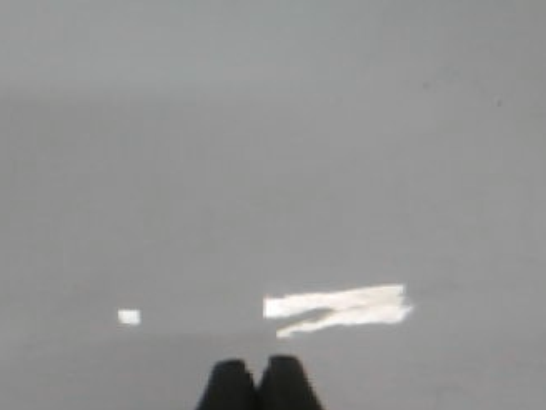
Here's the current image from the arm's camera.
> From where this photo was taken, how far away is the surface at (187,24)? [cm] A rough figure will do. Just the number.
16
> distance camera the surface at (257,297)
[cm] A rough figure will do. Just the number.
15
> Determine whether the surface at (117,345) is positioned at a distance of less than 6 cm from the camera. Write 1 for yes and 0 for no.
0
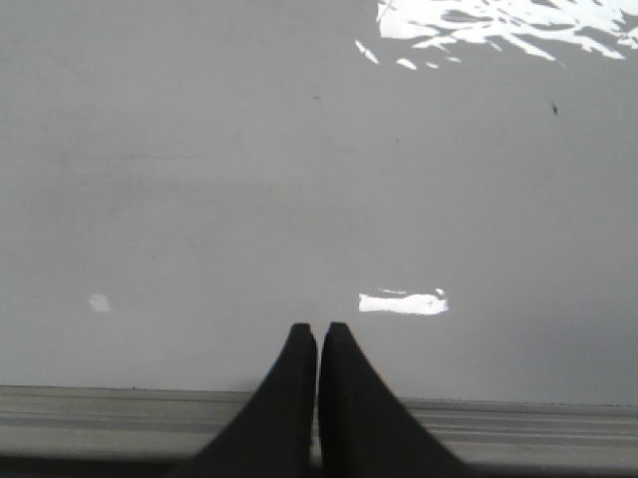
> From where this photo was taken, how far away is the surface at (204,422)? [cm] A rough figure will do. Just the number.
14
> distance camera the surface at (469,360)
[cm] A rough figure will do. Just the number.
15
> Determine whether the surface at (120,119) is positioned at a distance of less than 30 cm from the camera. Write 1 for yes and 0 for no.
1
